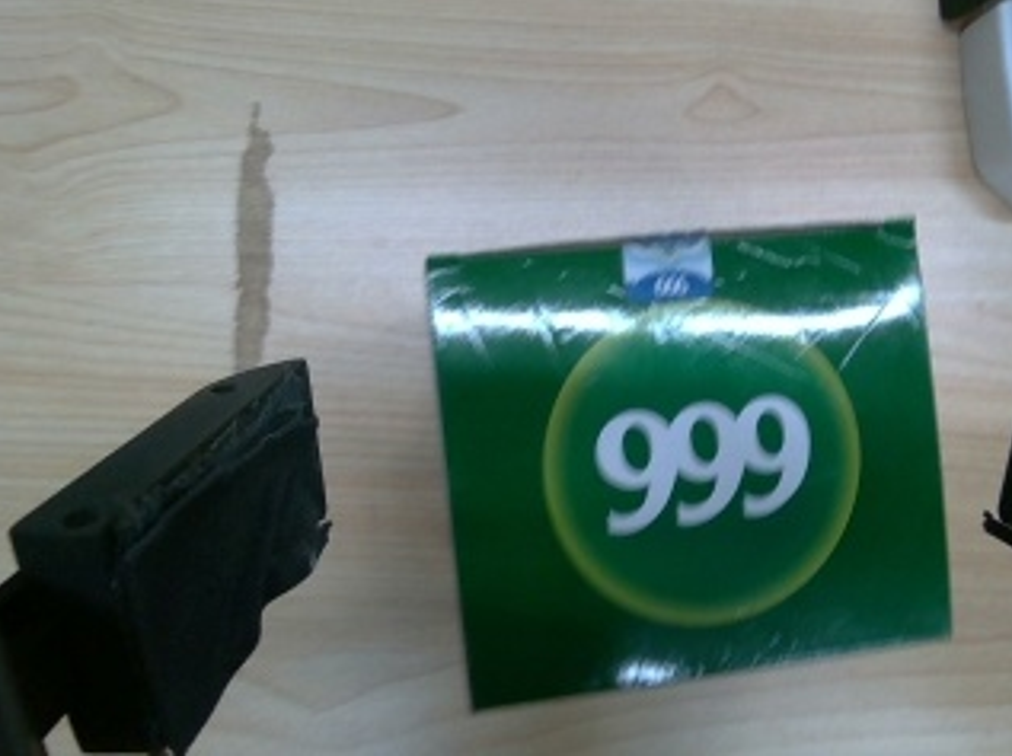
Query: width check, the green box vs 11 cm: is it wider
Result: Nope
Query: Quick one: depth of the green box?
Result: Roughly 11.6 cm
